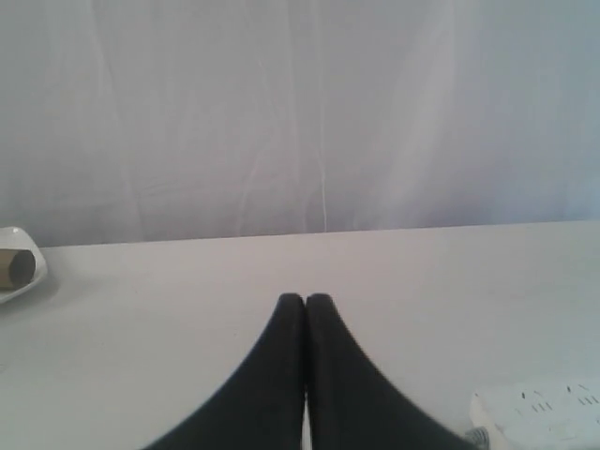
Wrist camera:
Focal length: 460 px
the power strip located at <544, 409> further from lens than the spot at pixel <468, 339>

no

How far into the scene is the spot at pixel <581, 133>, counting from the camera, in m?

0.796 metres

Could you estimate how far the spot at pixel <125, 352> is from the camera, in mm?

476 millimetres

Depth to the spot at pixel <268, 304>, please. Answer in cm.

56.2 centimetres

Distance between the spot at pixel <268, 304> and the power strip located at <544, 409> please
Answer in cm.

30.5 centimetres

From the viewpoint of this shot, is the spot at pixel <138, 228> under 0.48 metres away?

no

